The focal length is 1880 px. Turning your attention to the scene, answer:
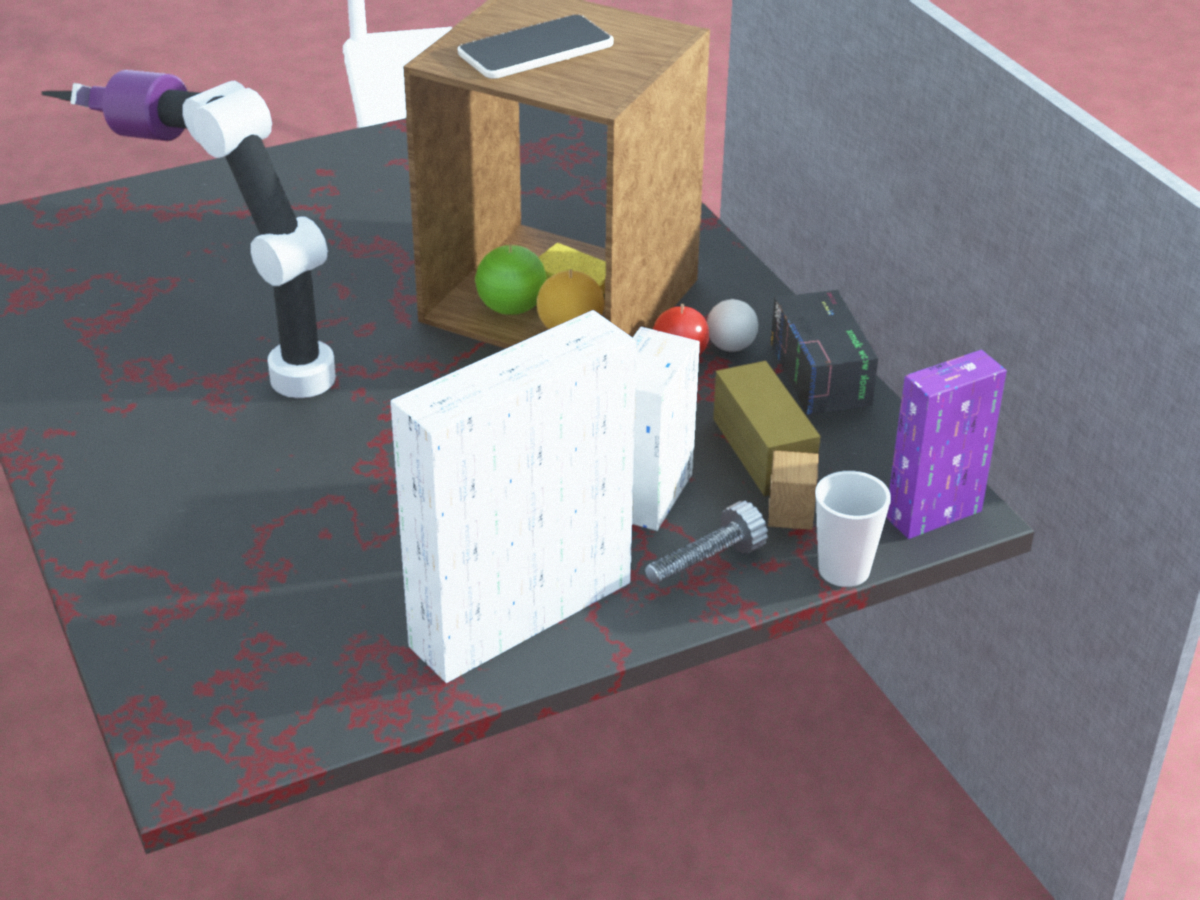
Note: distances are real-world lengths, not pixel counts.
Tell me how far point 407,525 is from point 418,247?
53.0cm

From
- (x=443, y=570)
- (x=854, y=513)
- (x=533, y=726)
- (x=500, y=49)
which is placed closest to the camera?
(x=443, y=570)

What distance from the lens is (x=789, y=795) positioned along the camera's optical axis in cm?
260.9

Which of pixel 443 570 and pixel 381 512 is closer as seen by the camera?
pixel 443 570

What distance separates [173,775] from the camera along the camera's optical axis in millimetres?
1581

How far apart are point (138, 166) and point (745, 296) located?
7.084ft

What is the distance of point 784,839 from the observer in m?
2.547

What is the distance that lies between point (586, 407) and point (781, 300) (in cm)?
50.0

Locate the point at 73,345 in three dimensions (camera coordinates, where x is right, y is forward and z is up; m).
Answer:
(-0.579, 2.069, 0.115)

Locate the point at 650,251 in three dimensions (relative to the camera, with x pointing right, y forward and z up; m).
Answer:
(0.054, 2.023, 0.213)

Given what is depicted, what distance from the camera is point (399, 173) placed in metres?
2.369

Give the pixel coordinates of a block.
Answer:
[793,490]

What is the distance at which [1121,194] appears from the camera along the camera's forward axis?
1963mm

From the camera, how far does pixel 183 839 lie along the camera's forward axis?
61.42 inches

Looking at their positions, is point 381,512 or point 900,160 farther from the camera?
point 900,160

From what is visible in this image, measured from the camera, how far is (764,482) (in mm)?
1868

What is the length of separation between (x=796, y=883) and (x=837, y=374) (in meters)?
0.841

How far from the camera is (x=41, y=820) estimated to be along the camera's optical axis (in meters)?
2.560
